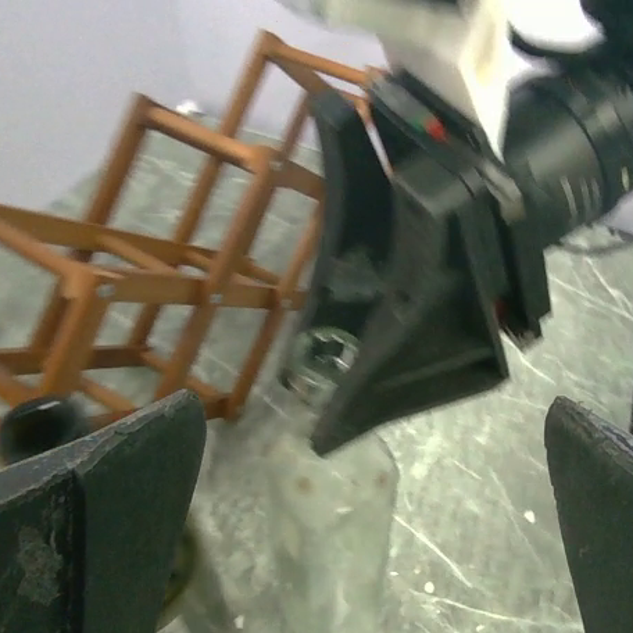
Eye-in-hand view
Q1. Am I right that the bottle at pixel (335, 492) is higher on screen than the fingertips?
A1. no

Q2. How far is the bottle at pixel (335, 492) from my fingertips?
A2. 11.5cm

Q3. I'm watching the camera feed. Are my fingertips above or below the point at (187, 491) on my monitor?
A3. above

